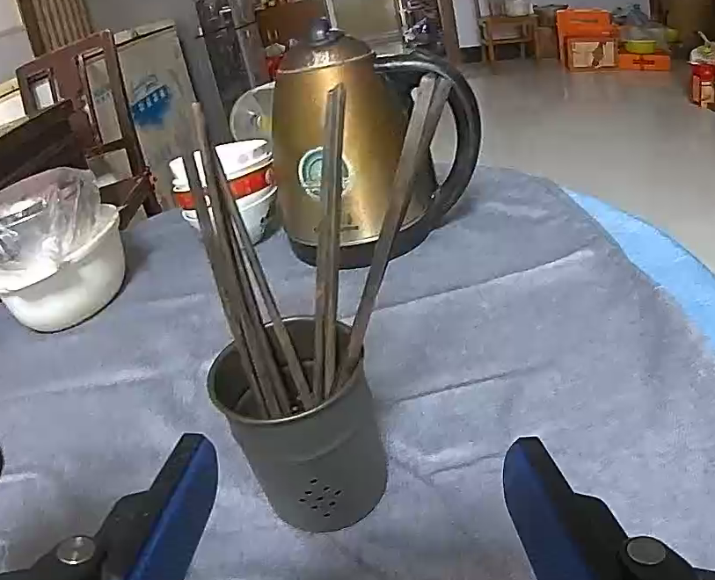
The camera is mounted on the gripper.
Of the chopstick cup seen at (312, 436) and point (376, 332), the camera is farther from point (376, 332).
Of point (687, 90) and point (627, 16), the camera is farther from point (627, 16).
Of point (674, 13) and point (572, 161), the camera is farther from point (674, 13).
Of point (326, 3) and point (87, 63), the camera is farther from point (326, 3).
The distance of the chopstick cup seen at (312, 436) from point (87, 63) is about 5 feet.
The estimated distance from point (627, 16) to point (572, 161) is 9 feet.
